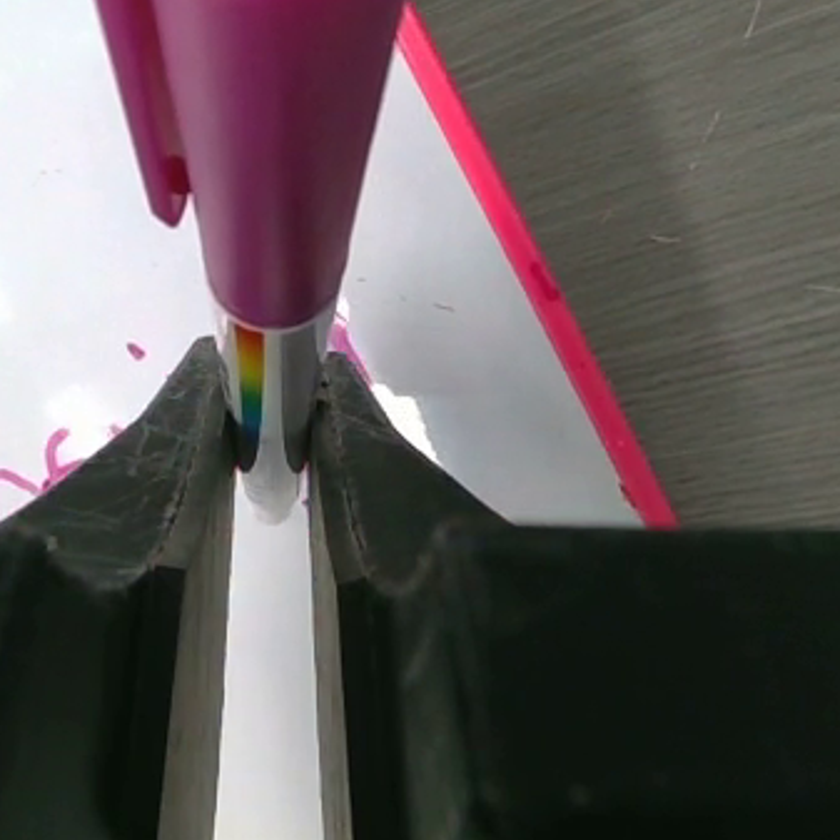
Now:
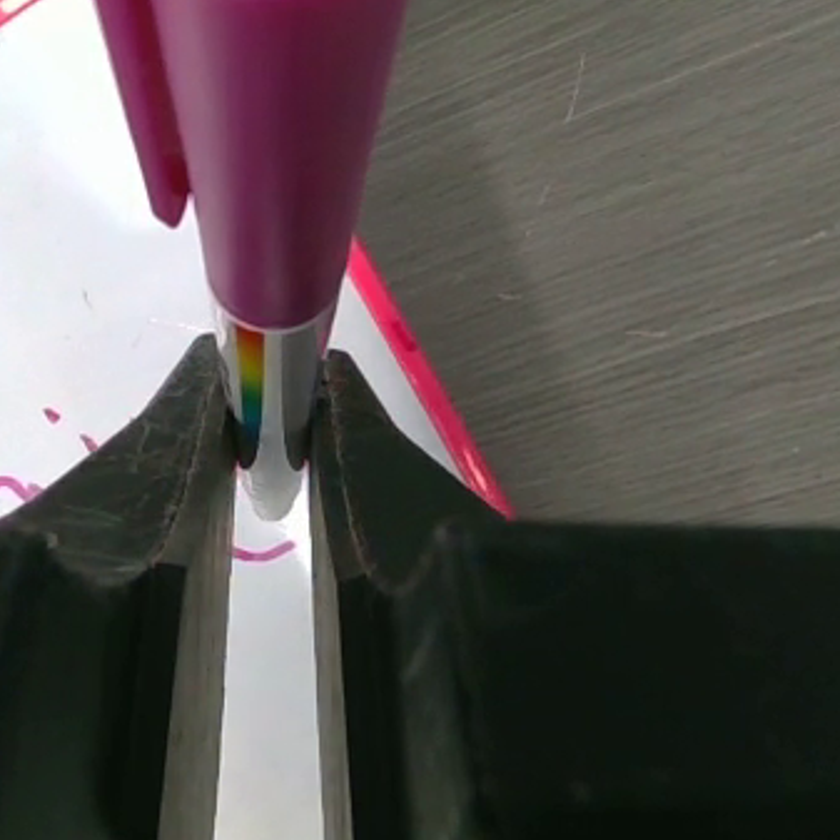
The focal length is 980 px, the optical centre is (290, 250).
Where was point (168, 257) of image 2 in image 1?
hidden
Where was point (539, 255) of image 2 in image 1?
[704, 192]
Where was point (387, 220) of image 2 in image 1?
[527, 147]
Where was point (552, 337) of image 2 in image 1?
[714, 288]
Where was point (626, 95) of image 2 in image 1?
[823, 7]
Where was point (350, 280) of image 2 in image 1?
[482, 212]
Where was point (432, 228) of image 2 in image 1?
[578, 157]
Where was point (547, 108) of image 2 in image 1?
[722, 21]
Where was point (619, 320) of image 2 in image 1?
[798, 271]
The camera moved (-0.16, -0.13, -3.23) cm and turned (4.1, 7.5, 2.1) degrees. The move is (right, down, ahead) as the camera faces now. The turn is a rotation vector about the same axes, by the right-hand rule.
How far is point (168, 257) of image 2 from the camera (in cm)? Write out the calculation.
In image 1: hidden, so can't triangulate
Depth ≈ 22.2 cm
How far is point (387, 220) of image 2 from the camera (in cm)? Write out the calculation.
In image 1: (527, 147)
Lens distortion: small
With the camera's turn undone = (527, 147) rotated by (-4.1, -7.5, -2.1) degrees = (391, 213)
Disparity in y = 213 - 220 = -7 px, too small to triangulate
Depth ≈ 36.5 cm
